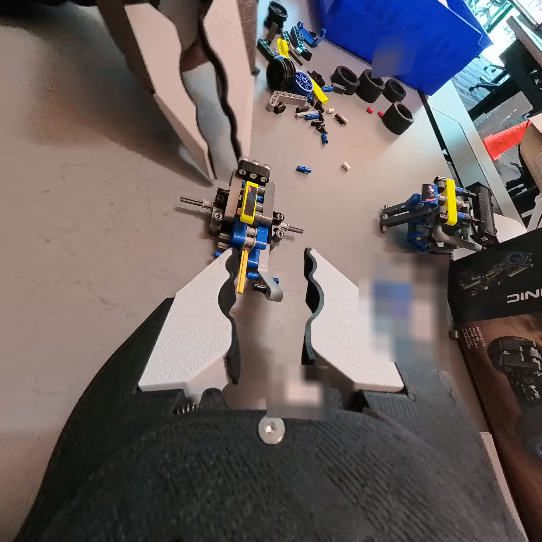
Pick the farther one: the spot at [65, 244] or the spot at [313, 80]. spot at [313, 80]
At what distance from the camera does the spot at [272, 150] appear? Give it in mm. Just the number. 244
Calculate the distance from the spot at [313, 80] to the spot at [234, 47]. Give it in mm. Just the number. 212
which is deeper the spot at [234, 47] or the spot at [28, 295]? spot at [234, 47]
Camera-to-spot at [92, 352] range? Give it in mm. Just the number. 128
